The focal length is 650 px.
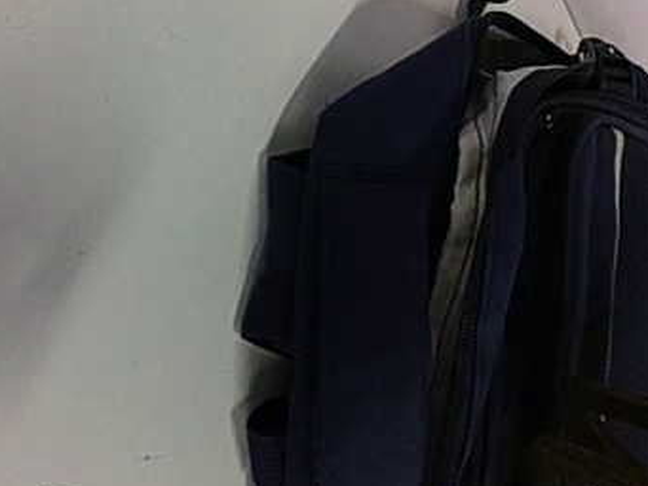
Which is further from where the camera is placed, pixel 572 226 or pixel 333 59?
pixel 333 59

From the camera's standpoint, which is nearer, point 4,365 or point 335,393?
point 4,365

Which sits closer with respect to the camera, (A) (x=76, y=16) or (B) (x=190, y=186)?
(A) (x=76, y=16)

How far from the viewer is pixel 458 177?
0.227m

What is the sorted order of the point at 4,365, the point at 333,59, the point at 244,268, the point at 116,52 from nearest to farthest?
the point at 4,365
the point at 116,52
the point at 244,268
the point at 333,59

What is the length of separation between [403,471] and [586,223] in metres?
0.128

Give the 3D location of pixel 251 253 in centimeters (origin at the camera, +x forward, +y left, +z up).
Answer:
(24.8, 2.8, -0.4)

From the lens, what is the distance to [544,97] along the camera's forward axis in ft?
0.803

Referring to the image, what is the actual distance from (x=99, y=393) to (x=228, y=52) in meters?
0.136

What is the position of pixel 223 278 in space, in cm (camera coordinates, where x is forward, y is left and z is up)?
(23.7, 3.7, -1.3)

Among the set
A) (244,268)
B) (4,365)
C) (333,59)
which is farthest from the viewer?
(333,59)

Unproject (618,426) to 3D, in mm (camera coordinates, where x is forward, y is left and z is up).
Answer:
(241, -121, -76)

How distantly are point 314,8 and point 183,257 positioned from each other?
0.437 feet

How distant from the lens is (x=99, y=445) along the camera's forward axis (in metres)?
0.196

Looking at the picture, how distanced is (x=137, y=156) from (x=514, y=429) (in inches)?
6.81

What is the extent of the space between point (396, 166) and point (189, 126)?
2.98 inches

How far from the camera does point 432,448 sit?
8.34 inches

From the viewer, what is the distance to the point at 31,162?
182 mm

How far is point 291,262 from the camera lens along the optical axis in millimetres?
248

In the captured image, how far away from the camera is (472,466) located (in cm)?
22.0

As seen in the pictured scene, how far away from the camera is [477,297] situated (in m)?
0.210

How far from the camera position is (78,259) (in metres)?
0.194

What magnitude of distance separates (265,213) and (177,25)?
0.264 feet
